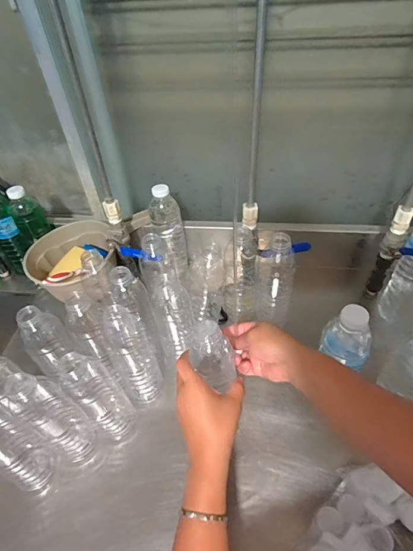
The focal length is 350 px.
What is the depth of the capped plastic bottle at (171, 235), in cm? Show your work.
Endpoints: (160, 184), (181, 277)
True size ≈ 19.3 cm
Apparent size = √((181 - 160)² + (277 - 184)²) = 95 px
Depth = focal length · true size / apparent size = 350 · 19.3 / 95 = 71.1 cm
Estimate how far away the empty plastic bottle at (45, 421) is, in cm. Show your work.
Endpoints: (11, 374), (97, 458)
True size ≈ 16.3 cm
Apparent size = √((97 - 11)² + (458 - 374)²) = 120 px
Depth = focal length · true size / apparent size = 350 · 16.3 / 120 = 47.5 cm
